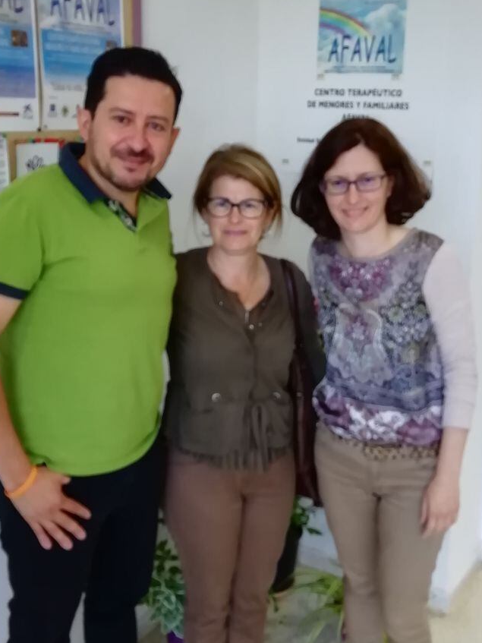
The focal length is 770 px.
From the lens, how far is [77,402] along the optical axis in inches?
55.5

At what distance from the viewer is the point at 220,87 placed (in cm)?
228

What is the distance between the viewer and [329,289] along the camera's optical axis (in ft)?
5.50

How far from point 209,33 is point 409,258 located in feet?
3.42

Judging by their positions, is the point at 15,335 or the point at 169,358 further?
the point at 169,358

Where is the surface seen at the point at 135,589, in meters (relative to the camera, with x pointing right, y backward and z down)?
(-0.22, -1.69, 0.57)

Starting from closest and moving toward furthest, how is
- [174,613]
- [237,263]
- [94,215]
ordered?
[94,215] < [237,263] < [174,613]

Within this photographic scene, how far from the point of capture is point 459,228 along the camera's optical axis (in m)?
2.14

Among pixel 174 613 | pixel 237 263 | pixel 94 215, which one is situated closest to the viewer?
pixel 94 215

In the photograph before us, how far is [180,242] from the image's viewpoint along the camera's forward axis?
2214mm

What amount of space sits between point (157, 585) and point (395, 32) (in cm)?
164

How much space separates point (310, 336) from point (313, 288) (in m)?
0.11

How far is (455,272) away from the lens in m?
1.56

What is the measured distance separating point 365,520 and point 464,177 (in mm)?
981

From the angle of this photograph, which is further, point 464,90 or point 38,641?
point 464,90

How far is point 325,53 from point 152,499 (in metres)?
1.44

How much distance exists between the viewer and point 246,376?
1.62 metres

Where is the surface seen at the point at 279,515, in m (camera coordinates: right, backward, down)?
(0.09, -1.77, 0.44)

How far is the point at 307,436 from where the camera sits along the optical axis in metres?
1.76

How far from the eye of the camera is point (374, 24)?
2207 mm

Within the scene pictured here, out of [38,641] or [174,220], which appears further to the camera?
[174,220]

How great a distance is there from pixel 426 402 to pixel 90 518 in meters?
0.72

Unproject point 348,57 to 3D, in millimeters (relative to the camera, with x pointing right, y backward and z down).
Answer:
(324, -2284, -792)
